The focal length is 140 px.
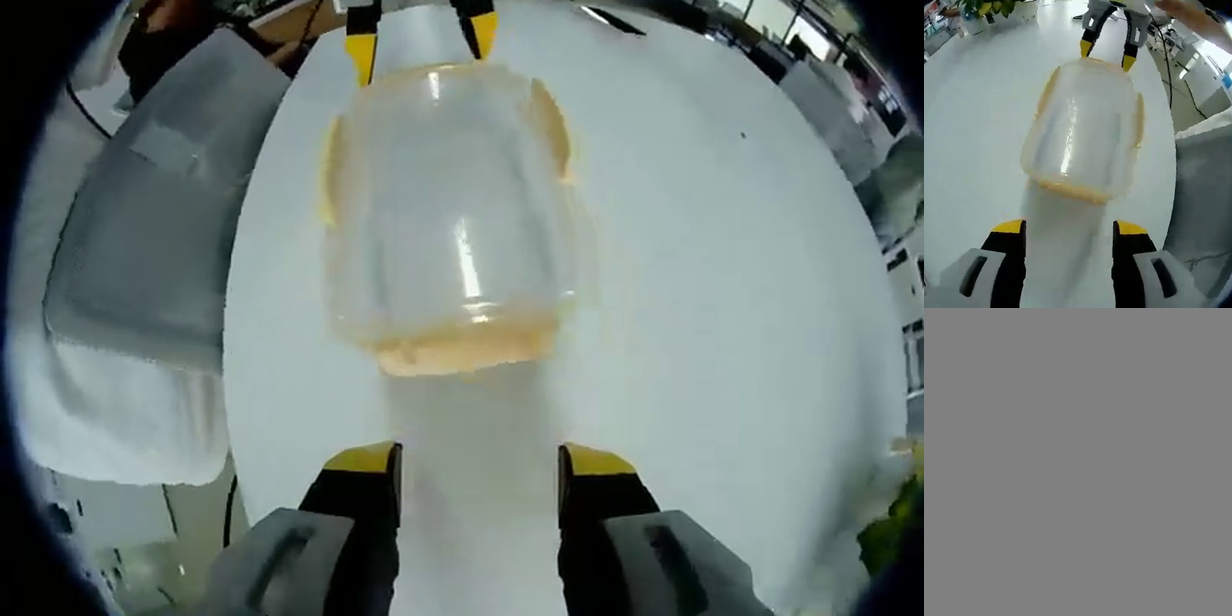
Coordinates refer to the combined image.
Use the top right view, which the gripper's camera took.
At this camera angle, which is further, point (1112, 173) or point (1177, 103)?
point (1177, 103)

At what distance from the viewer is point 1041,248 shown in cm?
15.0

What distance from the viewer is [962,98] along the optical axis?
19.8 centimetres

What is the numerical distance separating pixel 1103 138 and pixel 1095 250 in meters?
0.172

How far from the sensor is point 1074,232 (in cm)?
16.5

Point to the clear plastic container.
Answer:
(1082, 125)

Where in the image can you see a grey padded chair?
(1213, 173)

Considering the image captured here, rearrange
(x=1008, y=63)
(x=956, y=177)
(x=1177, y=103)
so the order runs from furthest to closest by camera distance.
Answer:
(x=1177, y=103)
(x=1008, y=63)
(x=956, y=177)

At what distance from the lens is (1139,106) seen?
24.3 cm

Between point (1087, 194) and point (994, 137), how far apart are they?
0.166m

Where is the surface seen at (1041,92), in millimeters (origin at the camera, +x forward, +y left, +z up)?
(220, 65, 110)

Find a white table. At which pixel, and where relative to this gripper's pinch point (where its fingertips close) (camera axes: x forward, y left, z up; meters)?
(963, 142), offset (0.052, 0.190, 0.078)

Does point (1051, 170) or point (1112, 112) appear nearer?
point (1051, 170)

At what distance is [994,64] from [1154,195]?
447 mm

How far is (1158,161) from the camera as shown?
215 mm

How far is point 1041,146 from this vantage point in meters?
0.192

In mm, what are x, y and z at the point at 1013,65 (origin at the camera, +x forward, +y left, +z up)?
(236, 143, 204)

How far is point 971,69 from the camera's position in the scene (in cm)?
22.5

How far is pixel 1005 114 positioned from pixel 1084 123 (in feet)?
0.440

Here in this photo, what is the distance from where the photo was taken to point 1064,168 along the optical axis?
0.188 meters
